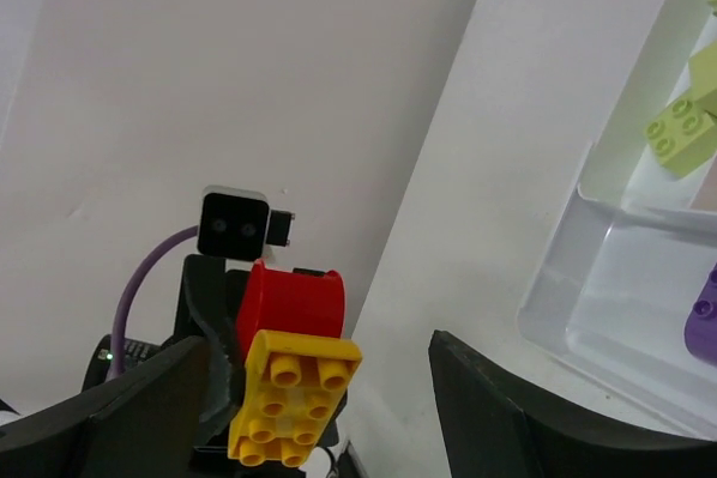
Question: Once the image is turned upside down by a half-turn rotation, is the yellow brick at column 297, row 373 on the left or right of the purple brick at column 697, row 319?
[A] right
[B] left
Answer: [A]

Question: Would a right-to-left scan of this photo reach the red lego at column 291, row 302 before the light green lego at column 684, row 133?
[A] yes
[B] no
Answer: [B]

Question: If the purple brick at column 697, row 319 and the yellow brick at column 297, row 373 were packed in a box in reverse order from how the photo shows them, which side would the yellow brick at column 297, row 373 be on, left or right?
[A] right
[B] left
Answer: [A]

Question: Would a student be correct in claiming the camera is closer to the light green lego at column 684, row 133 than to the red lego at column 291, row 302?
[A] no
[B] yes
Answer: [A]

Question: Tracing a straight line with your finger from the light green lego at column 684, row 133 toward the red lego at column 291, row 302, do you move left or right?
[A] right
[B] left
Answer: [B]

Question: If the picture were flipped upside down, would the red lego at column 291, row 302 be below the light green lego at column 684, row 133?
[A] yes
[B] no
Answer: [B]

